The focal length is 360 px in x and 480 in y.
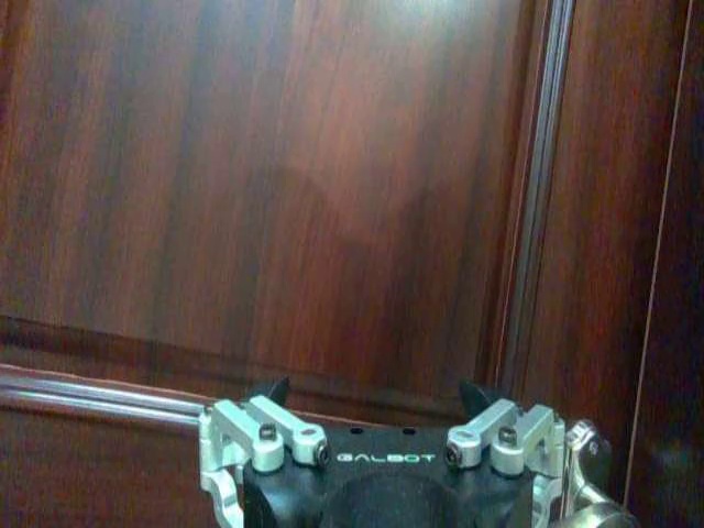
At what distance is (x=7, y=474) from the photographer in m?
0.250

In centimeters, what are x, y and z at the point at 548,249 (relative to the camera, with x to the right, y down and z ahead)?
(17.1, -1.2, 31.9)

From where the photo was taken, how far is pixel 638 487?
314 mm

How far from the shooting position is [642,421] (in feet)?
1.041

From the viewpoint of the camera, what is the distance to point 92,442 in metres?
0.259

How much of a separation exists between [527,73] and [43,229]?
1.293ft

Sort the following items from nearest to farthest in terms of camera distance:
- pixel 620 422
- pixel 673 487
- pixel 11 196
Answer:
pixel 11 196 → pixel 673 487 → pixel 620 422

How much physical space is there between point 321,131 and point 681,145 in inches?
12.58

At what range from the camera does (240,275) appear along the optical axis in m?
0.277

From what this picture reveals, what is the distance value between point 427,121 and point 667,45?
0.786 feet

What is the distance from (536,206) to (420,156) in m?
0.111

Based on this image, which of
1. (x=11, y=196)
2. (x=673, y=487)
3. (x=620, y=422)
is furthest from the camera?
(x=620, y=422)

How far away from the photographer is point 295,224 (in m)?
0.283

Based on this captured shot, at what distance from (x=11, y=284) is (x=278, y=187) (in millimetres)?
193

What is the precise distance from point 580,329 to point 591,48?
191mm

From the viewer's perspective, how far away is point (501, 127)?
1.018 ft

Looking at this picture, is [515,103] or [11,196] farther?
[515,103]

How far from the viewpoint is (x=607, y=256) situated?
0.328m

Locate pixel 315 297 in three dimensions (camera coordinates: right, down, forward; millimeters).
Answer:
(-34, 18, 288)

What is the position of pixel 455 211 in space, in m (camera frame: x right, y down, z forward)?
(0.084, -0.035, 0.305)

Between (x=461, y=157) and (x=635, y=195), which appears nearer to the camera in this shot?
(x=461, y=157)

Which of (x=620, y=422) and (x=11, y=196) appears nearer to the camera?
(x=11, y=196)

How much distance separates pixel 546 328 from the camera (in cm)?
32.0
